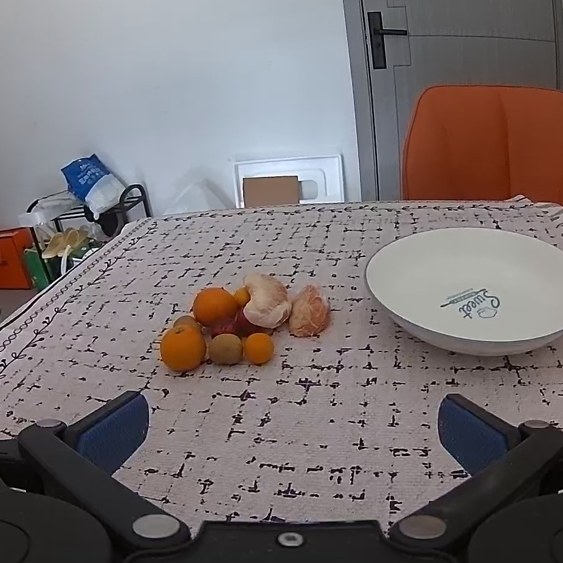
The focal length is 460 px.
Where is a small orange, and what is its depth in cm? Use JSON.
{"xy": [181, 345], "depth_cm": 35.6}
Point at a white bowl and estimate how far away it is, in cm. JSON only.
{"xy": [468, 290], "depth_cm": 41.2}
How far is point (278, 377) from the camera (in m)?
0.346
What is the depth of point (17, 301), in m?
2.208
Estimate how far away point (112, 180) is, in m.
1.994
